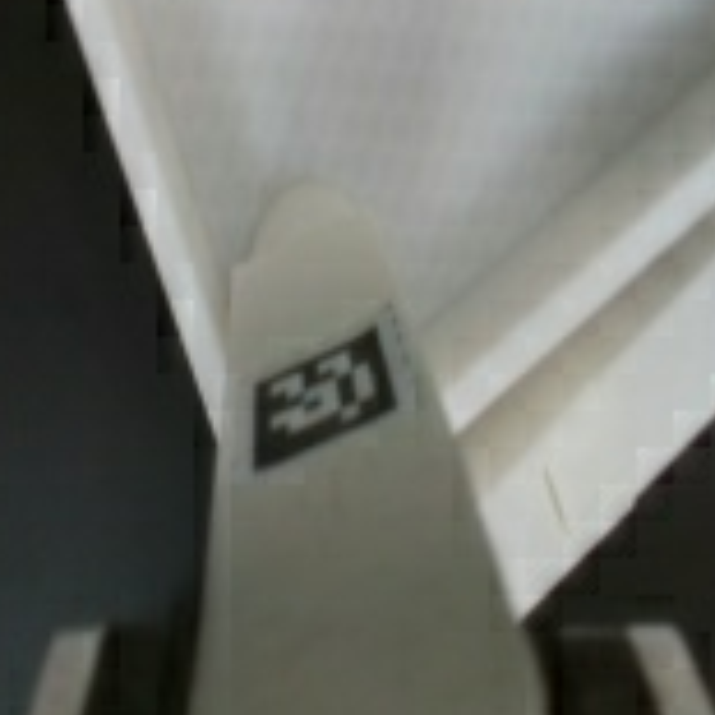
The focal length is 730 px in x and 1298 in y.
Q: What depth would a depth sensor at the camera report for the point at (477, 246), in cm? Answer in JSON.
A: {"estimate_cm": 19.1}
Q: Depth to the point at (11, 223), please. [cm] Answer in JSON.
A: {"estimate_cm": 17.5}
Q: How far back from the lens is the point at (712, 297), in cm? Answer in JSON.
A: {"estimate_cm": 17.5}
